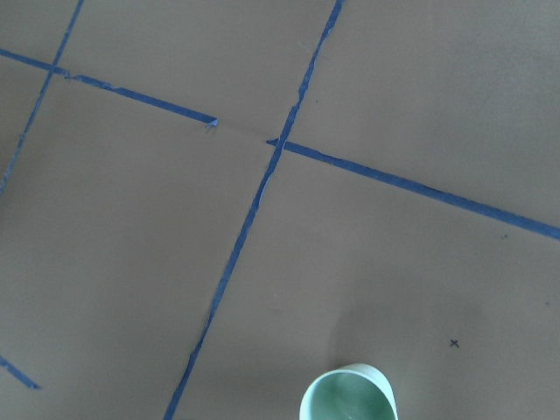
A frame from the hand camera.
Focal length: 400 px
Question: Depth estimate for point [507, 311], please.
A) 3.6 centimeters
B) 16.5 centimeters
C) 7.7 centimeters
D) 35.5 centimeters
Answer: D

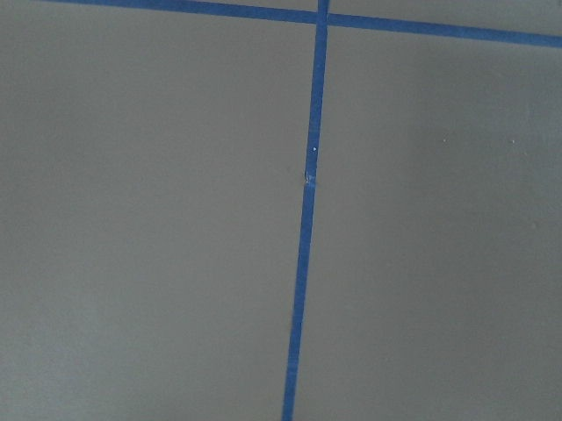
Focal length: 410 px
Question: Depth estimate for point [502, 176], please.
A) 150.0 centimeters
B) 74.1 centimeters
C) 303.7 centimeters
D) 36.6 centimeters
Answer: D

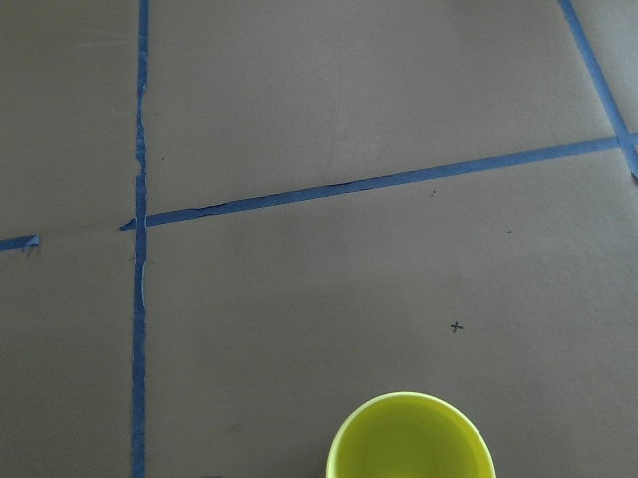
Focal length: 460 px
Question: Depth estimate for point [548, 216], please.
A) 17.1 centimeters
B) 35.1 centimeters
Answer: B

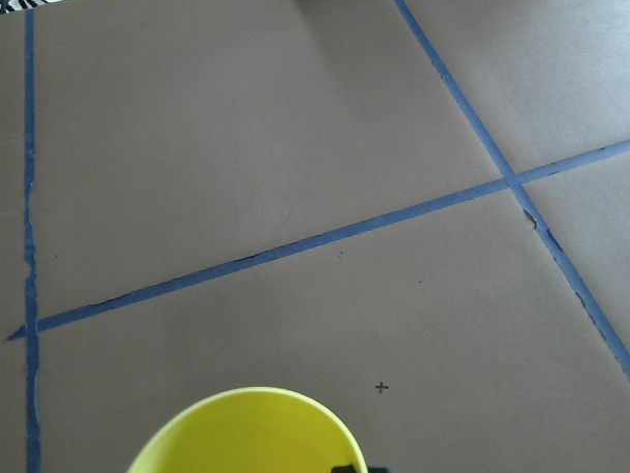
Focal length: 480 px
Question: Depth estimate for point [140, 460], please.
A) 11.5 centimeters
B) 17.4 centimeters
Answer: B

